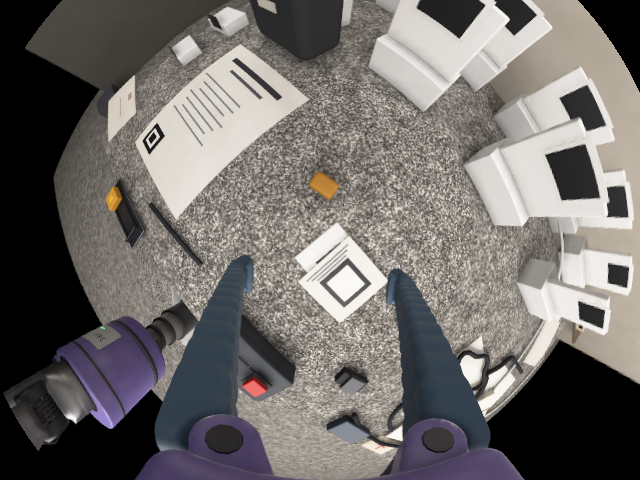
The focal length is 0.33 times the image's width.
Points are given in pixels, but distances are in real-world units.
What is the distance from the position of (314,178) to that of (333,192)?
5.1 centimetres

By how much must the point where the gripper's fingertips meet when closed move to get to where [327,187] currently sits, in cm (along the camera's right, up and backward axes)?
(1.5, 16.8, -14.9)

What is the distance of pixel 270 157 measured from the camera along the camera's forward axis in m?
0.481

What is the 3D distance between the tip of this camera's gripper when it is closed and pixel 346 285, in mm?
209

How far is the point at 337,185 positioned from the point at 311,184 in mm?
56

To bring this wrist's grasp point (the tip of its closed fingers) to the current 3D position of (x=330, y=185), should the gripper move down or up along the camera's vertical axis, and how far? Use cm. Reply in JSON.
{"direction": "up", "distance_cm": 17.2}

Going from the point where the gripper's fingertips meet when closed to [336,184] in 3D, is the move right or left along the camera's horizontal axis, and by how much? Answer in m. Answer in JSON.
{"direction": "right", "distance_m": 0.035}

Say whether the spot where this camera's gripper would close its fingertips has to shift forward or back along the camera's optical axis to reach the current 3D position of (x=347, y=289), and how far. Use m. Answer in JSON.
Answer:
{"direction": "forward", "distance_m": 0.194}

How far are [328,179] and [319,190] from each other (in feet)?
0.102

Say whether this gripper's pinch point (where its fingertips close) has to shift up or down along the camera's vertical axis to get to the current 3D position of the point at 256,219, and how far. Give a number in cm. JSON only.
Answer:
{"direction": "up", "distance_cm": 10.4}

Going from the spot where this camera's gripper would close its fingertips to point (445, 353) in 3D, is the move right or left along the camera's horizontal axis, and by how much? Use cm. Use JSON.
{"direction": "right", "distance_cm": 6.1}

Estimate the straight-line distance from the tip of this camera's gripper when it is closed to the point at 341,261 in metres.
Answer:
0.195

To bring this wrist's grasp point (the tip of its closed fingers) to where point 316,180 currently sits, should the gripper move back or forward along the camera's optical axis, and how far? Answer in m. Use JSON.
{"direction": "forward", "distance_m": 0.148}

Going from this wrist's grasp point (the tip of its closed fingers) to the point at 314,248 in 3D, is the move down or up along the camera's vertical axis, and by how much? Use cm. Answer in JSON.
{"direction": "up", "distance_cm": 3.5}

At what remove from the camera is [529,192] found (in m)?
0.325

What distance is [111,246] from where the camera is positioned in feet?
4.021

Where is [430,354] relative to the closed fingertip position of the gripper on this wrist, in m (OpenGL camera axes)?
(0.052, 0.000, 0.216)

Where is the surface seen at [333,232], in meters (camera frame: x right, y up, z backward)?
(0.031, 0.017, -0.489)

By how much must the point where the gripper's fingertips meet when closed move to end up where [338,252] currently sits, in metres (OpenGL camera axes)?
(0.041, 0.027, -0.185)

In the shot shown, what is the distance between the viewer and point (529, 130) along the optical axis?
14.06 inches
